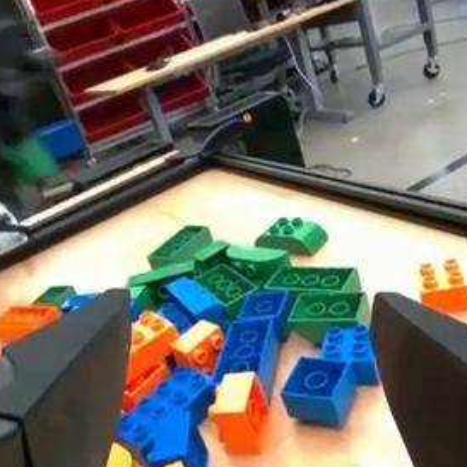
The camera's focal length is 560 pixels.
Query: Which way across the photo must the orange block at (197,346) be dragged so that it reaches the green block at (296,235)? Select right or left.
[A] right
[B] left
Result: A
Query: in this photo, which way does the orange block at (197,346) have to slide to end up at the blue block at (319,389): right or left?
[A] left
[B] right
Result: B
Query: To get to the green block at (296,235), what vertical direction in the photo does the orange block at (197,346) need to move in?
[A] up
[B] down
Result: A
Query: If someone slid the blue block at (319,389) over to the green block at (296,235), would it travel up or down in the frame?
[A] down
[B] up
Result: B
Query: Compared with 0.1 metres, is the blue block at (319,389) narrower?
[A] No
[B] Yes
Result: B
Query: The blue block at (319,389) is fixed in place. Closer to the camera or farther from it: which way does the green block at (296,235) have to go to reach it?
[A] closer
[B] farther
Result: A
